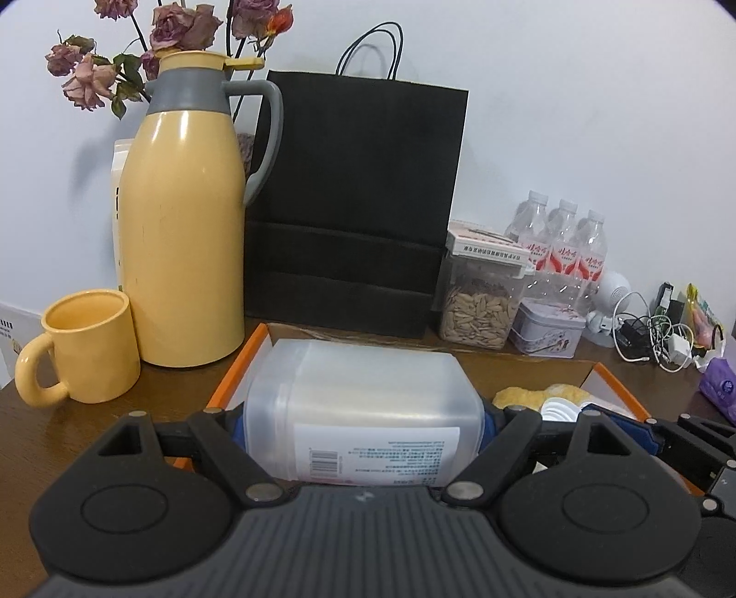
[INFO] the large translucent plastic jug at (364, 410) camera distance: 10.2 cm
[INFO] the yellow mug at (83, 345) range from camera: 21.2 cm
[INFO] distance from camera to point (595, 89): 41.2 cm
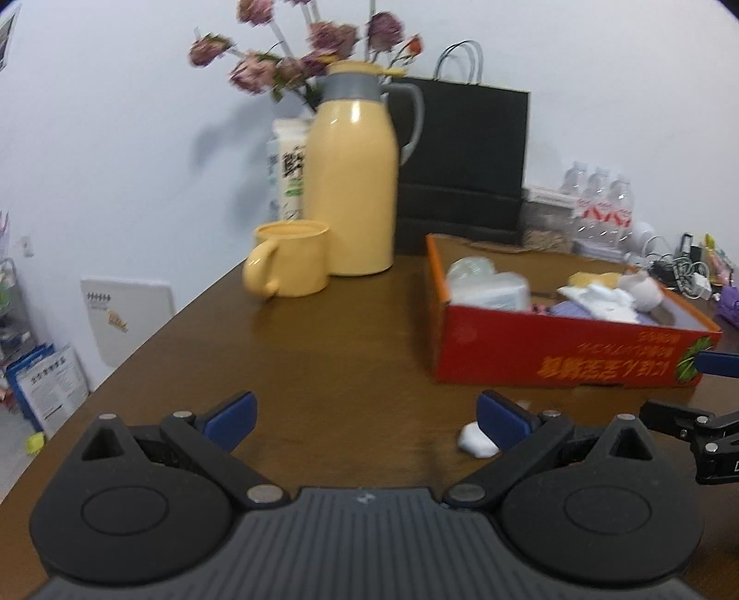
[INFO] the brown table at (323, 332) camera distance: 34.3 cm
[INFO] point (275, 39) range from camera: 55.8 cm
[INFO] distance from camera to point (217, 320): 35.5 cm
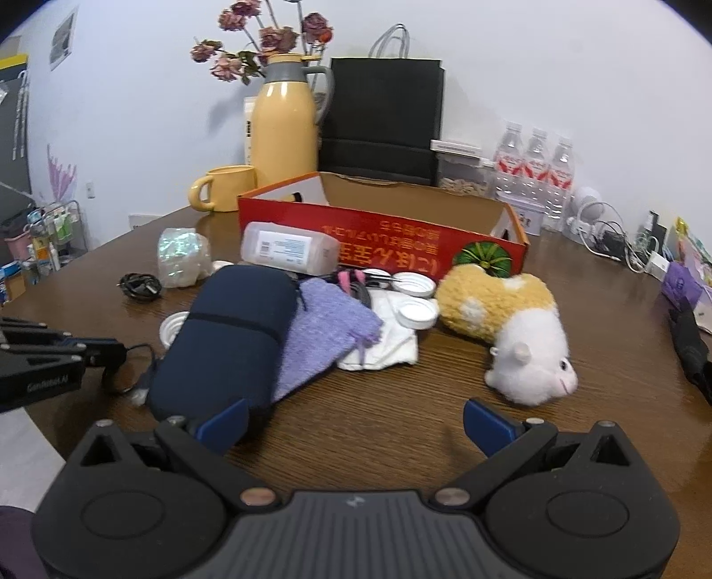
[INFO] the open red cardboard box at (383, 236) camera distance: 32.5 cm
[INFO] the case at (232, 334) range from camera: 19.4 cm
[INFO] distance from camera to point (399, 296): 28.4 cm
